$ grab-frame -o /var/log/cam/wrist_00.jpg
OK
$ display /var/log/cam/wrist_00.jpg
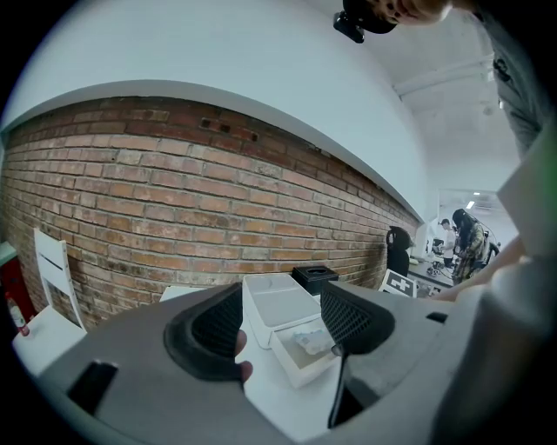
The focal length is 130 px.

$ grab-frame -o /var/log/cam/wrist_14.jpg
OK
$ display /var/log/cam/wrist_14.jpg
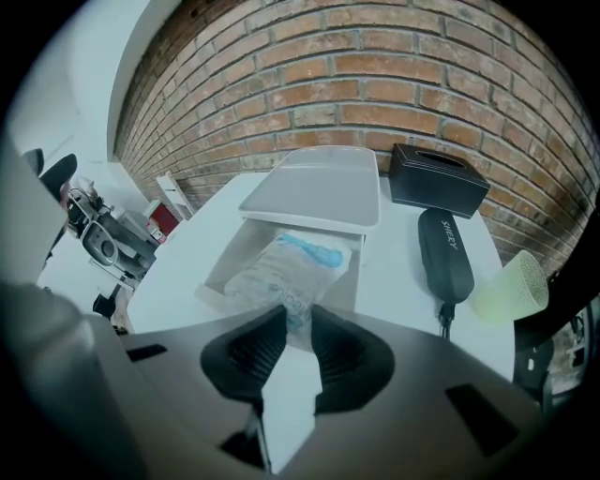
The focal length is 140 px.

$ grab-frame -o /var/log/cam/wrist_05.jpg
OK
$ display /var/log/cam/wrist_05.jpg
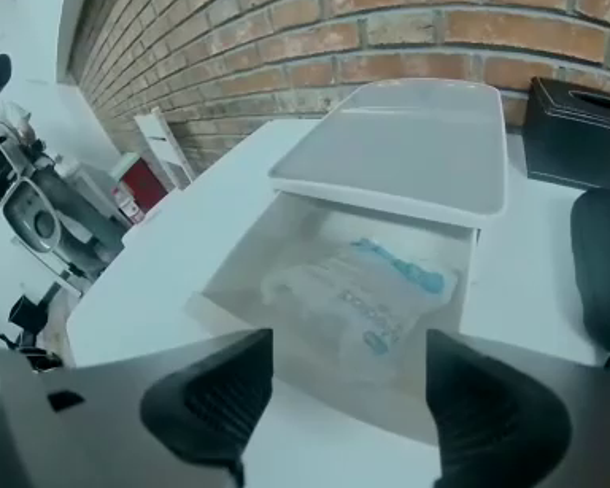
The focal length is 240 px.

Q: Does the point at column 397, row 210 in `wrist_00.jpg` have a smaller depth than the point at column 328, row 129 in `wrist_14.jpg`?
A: nope
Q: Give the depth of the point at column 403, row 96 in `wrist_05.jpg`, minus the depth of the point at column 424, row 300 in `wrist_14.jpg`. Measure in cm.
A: 10.2 centimeters
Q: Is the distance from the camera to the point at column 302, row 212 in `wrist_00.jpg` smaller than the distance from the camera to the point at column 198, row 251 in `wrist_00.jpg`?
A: nope
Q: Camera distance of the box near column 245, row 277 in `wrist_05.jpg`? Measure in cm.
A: 19.4 centimeters
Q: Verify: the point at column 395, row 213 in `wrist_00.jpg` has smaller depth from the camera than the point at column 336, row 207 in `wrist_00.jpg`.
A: nope
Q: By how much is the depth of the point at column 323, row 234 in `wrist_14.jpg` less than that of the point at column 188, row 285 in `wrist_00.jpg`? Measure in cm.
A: 24.7 centimeters
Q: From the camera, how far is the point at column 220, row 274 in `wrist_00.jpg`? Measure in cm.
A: 46.6 centimeters
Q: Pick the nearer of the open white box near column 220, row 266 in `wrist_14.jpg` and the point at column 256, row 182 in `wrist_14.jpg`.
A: the open white box near column 220, row 266 in `wrist_14.jpg`
